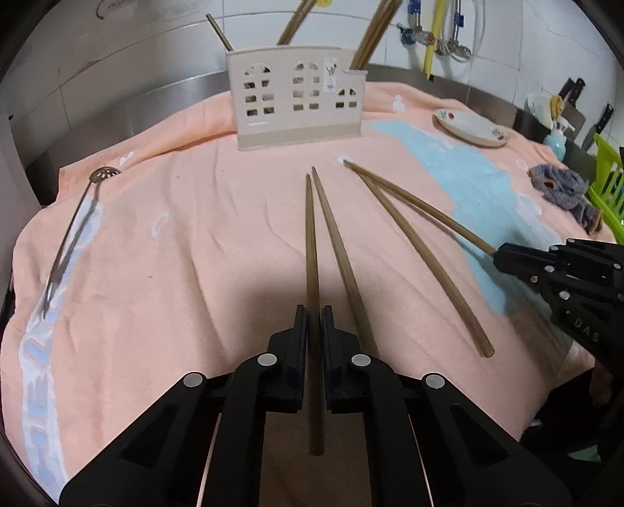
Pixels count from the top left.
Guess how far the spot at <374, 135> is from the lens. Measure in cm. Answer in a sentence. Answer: From where the picture was taken, the spot at <374, 135> is about 34.6 centimeters away.
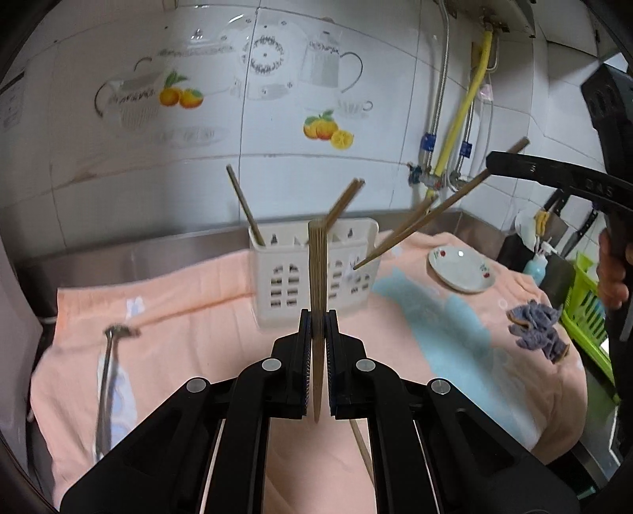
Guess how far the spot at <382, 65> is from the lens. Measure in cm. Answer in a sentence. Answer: From where the picture was taken, the spot at <382, 65> is about 33.8 centimeters away.
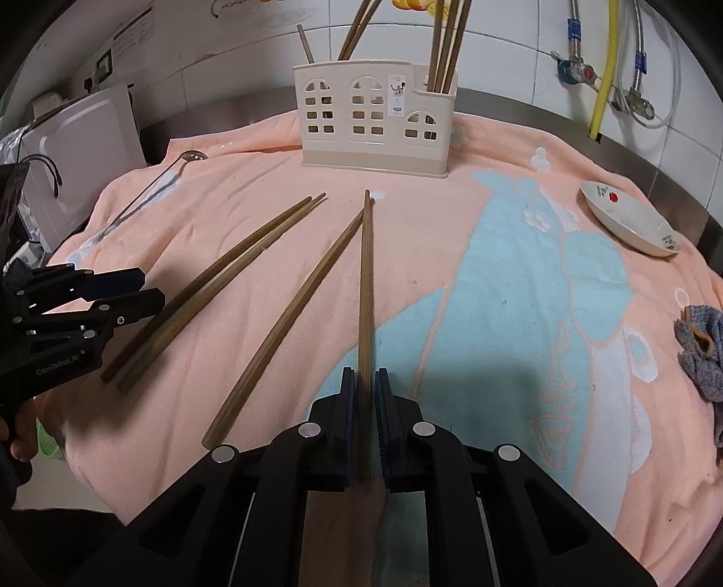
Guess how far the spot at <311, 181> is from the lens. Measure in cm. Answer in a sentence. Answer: From where the picture was taken, the spot at <311, 181> is about 29.3 centimeters away.
